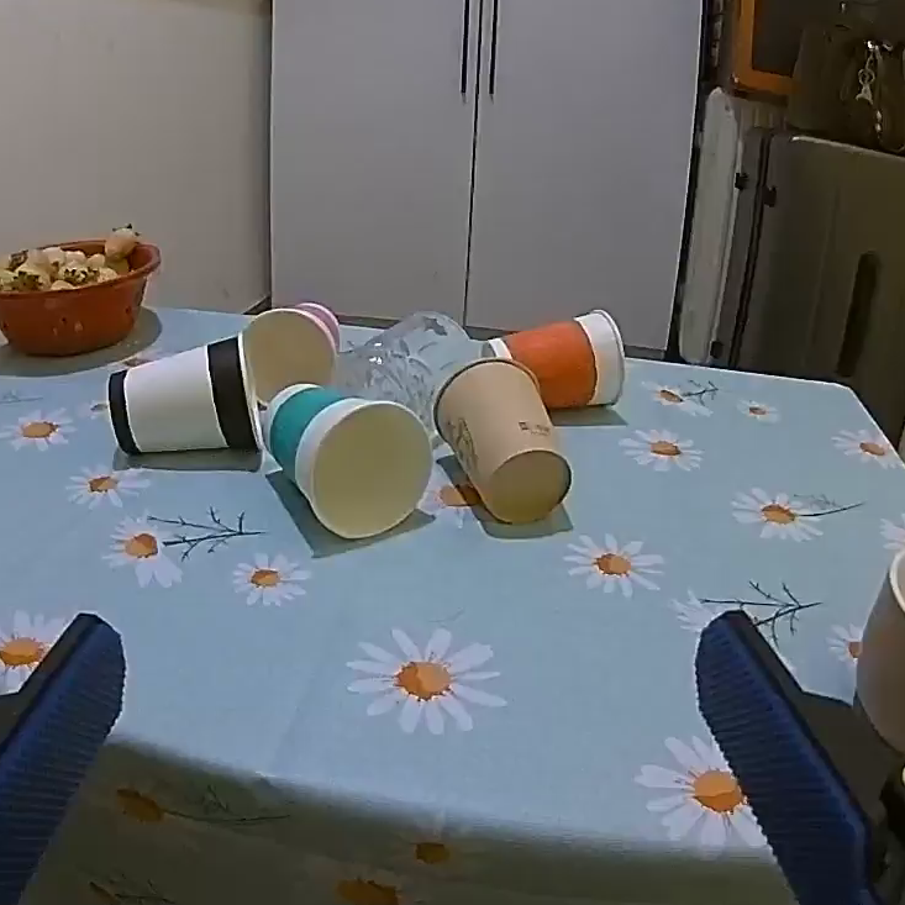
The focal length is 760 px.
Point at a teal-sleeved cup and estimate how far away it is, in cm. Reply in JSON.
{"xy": [350, 453], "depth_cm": 38.6}
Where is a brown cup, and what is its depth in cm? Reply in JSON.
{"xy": [504, 437], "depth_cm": 41.2}
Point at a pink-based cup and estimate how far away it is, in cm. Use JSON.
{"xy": [291, 342], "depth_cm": 53.2}
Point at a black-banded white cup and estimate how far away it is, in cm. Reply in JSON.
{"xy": [183, 400], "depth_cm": 45.6}
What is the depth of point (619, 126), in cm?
157.2
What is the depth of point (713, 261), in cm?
151.6
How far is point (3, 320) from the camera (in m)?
0.601
